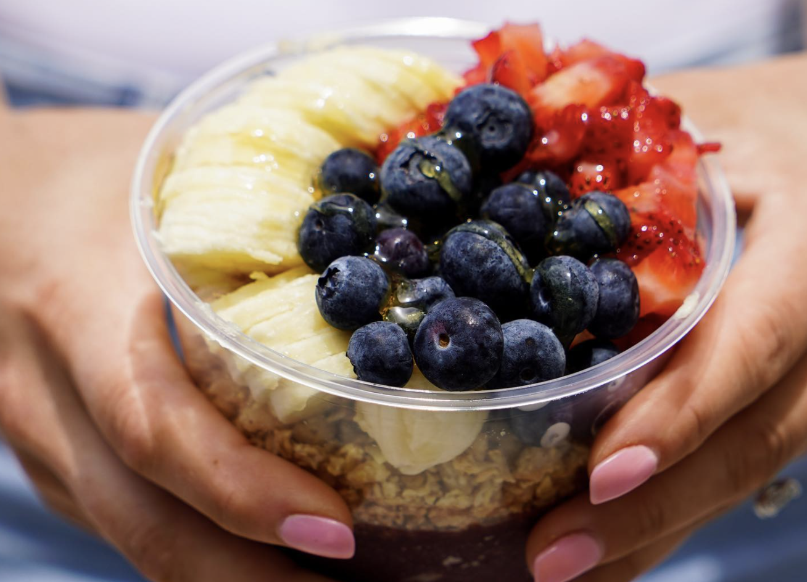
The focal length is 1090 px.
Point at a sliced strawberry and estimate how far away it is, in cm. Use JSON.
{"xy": [661, 261], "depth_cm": 21.7}
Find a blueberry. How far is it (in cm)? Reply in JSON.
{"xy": [486, 267], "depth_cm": 20.3}
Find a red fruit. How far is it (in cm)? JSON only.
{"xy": [582, 86], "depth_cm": 23.7}
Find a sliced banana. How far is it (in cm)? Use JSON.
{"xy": [419, 434], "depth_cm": 19.7}
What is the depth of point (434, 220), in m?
0.220
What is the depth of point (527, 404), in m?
0.194
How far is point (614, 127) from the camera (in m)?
0.231
